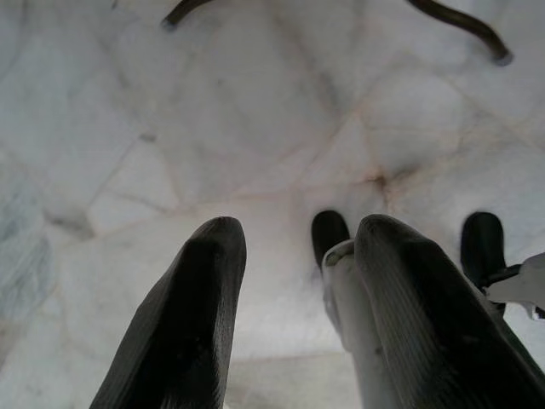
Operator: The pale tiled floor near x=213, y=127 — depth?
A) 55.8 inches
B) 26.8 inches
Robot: B) 26.8 inches
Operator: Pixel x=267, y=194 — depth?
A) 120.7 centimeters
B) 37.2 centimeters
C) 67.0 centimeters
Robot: C) 67.0 centimeters
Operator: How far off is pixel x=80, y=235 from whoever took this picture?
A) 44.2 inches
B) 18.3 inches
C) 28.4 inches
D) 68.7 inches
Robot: C) 28.4 inches
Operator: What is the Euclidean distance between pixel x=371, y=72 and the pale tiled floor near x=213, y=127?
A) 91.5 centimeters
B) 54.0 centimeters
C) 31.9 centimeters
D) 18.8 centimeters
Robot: C) 31.9 centimeters
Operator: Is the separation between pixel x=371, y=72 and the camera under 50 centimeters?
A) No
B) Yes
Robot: A) No
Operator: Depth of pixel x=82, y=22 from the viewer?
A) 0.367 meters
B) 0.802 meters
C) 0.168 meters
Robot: B) 0.802 meters
